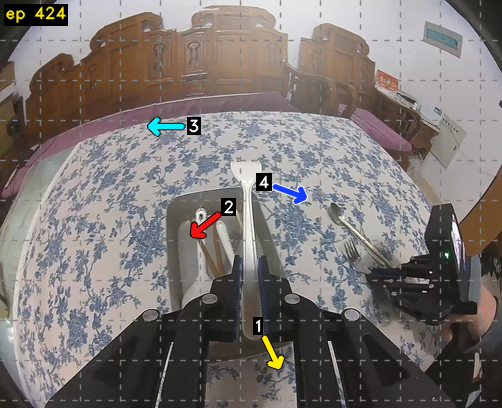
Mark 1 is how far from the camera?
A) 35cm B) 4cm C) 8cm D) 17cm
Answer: D) 17cm
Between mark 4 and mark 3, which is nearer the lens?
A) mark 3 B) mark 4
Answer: B) mark 4
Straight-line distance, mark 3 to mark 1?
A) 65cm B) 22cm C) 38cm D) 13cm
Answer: A) 65cm
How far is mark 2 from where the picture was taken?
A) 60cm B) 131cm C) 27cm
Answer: C) 27cm
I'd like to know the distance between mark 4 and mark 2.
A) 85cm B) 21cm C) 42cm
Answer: B) 21cm
